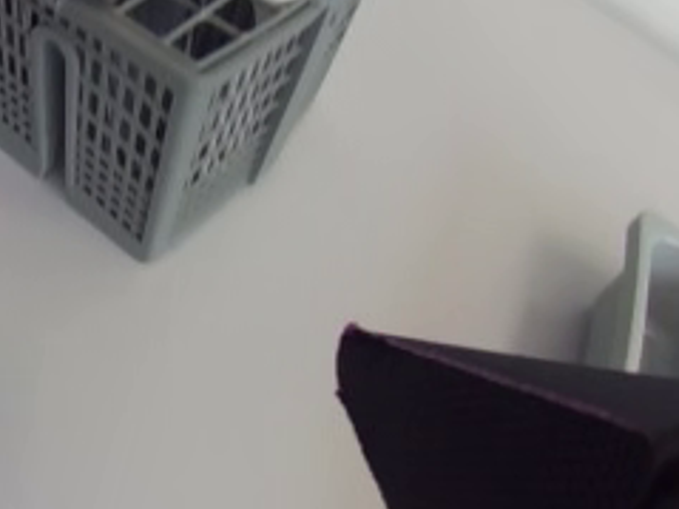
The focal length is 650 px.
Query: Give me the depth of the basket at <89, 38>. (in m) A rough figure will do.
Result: about 0.18 meters
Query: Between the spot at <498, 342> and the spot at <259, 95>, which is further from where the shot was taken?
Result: the spot at <498, 342>
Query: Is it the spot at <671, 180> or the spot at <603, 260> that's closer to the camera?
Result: the spot at <603, 260>
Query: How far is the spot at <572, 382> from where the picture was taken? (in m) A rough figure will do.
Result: about 0.08 meters
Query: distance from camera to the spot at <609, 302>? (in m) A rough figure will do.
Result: about 0.31 meters
